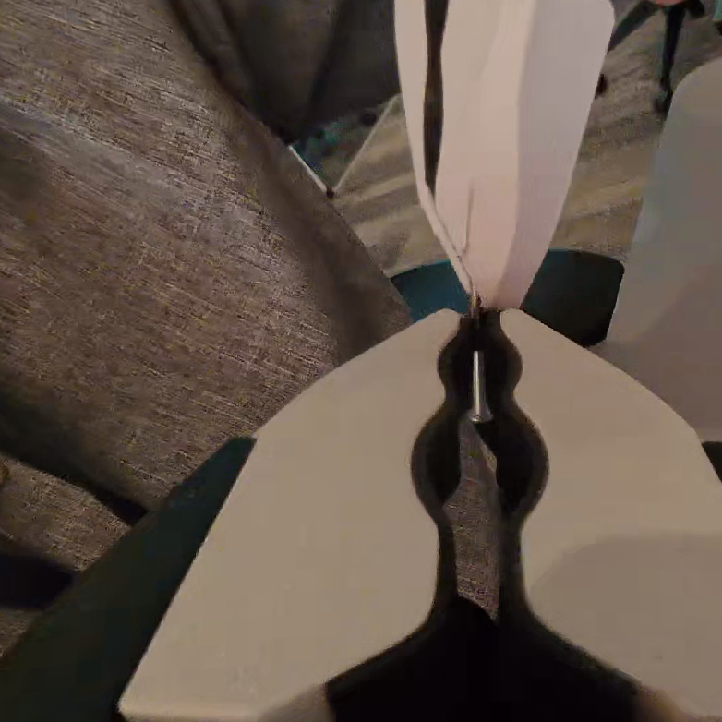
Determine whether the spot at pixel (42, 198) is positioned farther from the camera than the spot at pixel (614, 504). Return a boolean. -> true
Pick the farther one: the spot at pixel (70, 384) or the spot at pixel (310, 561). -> the spot at pixel (70, 384)
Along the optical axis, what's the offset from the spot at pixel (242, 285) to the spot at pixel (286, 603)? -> -22.5 cm
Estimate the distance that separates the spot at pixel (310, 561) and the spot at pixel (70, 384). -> 21.8 cm
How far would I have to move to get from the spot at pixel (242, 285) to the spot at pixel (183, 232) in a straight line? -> 2.9 cm
